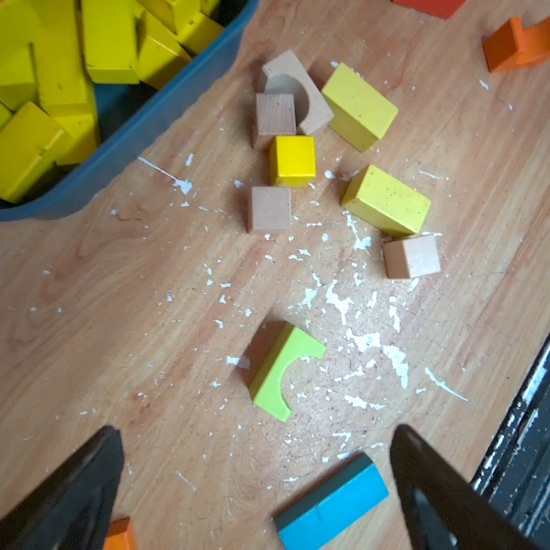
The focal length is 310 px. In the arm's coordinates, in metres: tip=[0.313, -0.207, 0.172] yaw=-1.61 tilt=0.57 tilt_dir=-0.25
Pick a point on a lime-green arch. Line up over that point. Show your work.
Lime-green arch: pixel (281, 371)
Going straight down, the gripper lands at: (228, 351)
Offset right in the picture ≈ 0.036 m
Offset up in the picture ≈ -0.010 m
Picture right, in the arm's axes = (cos(yaw), sin(yaw)) = (cos(-1.61), sin(-1.61)) = (-0.039, -0.999)
Picture up, in the arm's axes = (-sin(yaw), cos(yaw)) = (0.999, -0.039)
Move = offset right × picture right + offset up × picture up = 0.036 × (-0.039, -0.999) + (-0.010) × (0.999, -0.039) = (-0.011, -0.036) m
New position = tip + move = (0.313, -0.207) + (-0.011, -0.036) = (0.302, -0.243) m
Distance to move = √((-0.011)² + (-0.036)²) = 0.038 m
Lined up already (within 0.02 m)? 0.038 ≥ 0.02, so no
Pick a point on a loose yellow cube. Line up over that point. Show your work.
Loose yellow cube: pixel (291, 160)
Going straight down, the gripper lands at: (228, 351)
Offset right in the picture ≈ 0.045 m
Offset up in the picture ≈ 0.136 m
Picture right, in the arm's axes = (cos(yaw), sin(yaw)) = (cos(-1.61), sin(-1.61)) = (-0.039, -0.999)
Picture up, in the arm's axes = (-sin(yaw), cos(yaw)) = (0.999, -0.039)
Move = offset right × picture right + offset up × picture up = 0.045 × (-0.039, -0.999) + 0.136 × (0.999, -0.039) = (0.134, -0.050) m
New position = tip + move = (0.313, -0.207) + (0.134, -0.050) = (0.447, -0.257) m
Distance to move = √(0.134² + (-0.050)²) = 0.143 m
Lined up already (within 0.02 m)? 0.143 ≥ 0.02, so no
